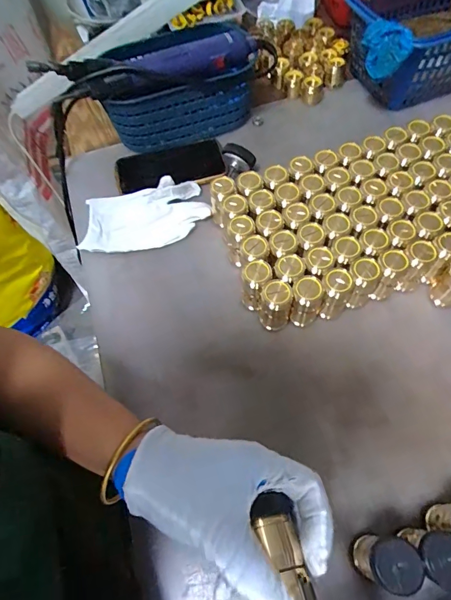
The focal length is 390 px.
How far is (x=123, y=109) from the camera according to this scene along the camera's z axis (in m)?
0.514

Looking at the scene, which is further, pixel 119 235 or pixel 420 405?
pixel 119 235

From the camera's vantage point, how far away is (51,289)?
1.026 meters

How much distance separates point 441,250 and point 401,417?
0.180 m

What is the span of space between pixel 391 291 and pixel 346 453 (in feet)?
0.589

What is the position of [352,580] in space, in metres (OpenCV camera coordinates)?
(0.106, 0.234, 0.329)

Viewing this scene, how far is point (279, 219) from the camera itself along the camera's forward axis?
445 millimetres

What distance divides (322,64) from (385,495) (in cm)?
59.9

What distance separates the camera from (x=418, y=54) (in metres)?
0.504

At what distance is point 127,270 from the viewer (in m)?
0.490

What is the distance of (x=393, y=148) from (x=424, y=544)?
42.8 cm

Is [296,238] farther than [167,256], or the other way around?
[167,256]

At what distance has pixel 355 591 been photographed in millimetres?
324

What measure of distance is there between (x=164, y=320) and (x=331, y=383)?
0.201 meters

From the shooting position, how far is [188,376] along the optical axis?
1.414ft

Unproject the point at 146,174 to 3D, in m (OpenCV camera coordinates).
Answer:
(-0.119, -0.188, 0.593)

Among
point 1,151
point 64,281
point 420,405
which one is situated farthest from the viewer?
point 64,281

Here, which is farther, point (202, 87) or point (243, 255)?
point (202, 87)

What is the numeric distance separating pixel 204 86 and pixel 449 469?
0.526 metres

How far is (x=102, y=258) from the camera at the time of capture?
49.9 centimetres

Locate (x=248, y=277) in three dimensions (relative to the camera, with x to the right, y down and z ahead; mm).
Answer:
(24, -24, 413)

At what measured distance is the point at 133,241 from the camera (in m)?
0.503

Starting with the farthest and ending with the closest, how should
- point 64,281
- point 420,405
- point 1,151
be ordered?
point 64,281
point 1,151
point 420,405
